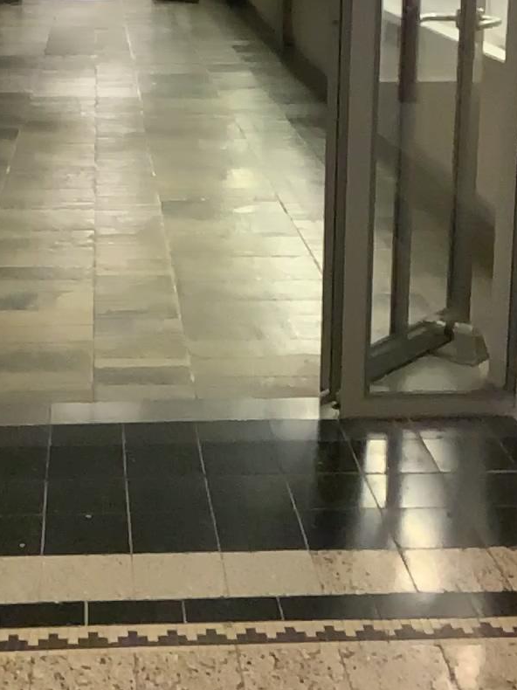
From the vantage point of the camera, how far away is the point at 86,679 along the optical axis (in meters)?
2.72

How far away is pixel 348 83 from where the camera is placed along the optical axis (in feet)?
12.8

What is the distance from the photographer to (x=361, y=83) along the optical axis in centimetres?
390

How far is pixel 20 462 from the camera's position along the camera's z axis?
3.64 meters

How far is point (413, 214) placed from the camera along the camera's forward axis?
4.36 m

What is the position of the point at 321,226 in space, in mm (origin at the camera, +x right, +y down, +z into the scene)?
(191, -354, 4189)

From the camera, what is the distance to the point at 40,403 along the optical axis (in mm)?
4031

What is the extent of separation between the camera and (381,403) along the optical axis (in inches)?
159

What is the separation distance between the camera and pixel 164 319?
470cm

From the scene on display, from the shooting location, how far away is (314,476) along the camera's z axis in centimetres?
361
